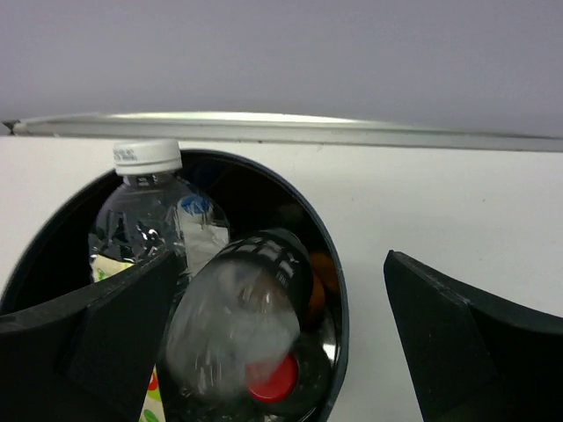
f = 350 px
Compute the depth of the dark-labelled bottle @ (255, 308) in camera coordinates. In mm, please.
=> Its depth is about 183mm.
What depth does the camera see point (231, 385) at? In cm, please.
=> Approximately 18.3cm.
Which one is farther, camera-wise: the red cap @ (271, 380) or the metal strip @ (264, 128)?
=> The metal strip is deeper.
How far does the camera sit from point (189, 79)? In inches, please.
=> I'd say 20.2in.
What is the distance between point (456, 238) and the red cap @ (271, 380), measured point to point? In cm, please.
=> It comes to 35.4cm.
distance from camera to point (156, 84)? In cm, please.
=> It's roughly 53.2cm from the lens.
